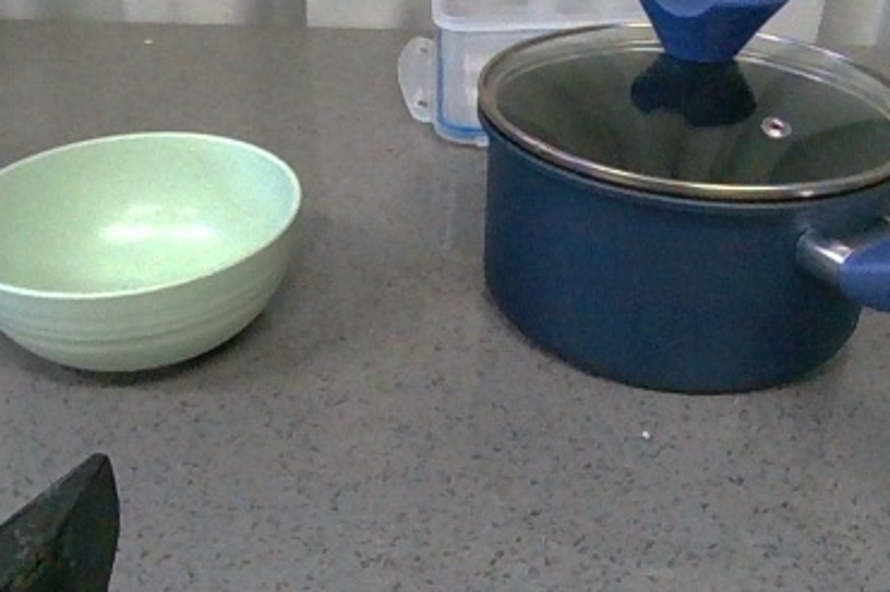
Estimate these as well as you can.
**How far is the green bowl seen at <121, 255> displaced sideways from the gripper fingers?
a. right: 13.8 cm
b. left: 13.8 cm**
b.

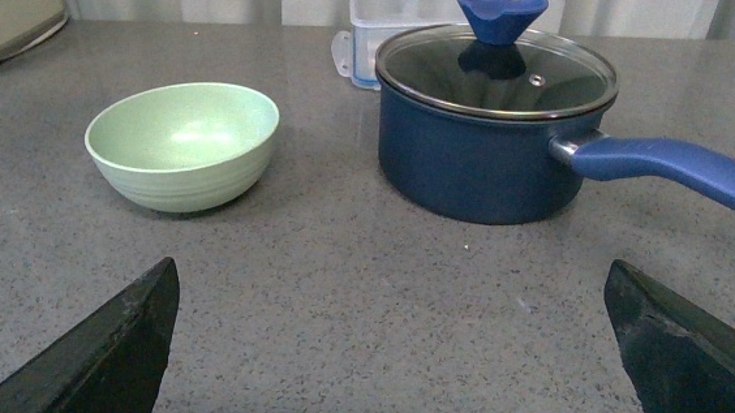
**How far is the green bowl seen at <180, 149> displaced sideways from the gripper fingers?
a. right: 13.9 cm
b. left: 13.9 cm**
b.

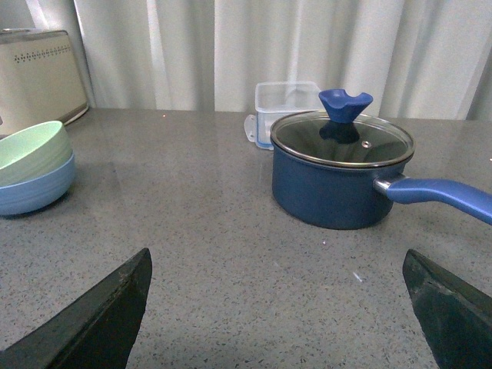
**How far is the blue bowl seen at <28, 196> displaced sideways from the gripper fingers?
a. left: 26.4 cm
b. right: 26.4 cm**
a.

